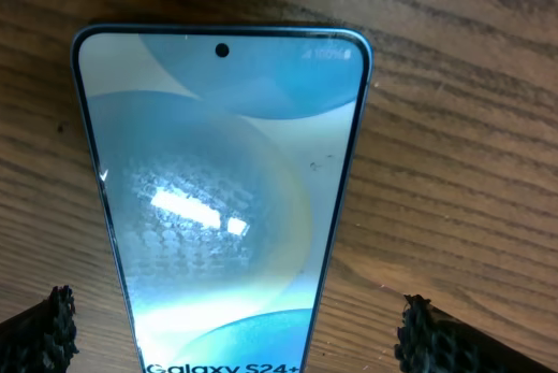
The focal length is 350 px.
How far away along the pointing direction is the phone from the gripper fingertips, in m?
0.023 m
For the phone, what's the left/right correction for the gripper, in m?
left: 0.004 m
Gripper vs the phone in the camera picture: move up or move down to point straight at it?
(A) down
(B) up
(B)
